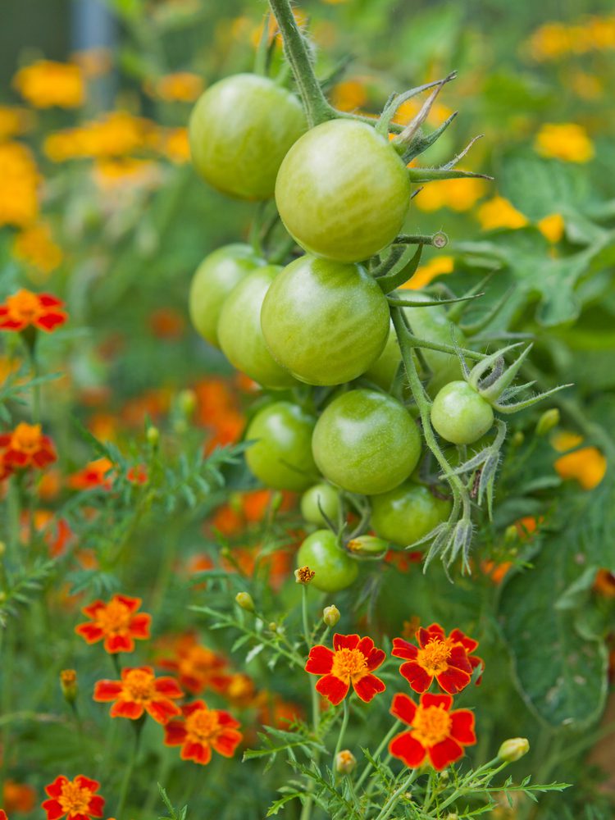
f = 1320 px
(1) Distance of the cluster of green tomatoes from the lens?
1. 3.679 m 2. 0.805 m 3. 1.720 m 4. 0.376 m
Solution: 4.
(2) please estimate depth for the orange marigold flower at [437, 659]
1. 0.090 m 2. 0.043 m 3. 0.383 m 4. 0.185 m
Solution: 3.
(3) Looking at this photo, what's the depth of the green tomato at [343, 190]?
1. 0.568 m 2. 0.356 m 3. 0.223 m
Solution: 2.
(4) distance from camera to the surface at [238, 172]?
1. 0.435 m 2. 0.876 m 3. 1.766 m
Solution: 1.
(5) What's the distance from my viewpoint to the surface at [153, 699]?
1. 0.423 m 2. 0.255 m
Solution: 1.
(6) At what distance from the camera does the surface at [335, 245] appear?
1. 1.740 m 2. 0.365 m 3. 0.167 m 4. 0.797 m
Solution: 2.
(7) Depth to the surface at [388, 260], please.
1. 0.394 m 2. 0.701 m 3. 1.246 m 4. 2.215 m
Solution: 1.
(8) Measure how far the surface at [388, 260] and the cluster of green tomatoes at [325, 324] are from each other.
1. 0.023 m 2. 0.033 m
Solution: 2.
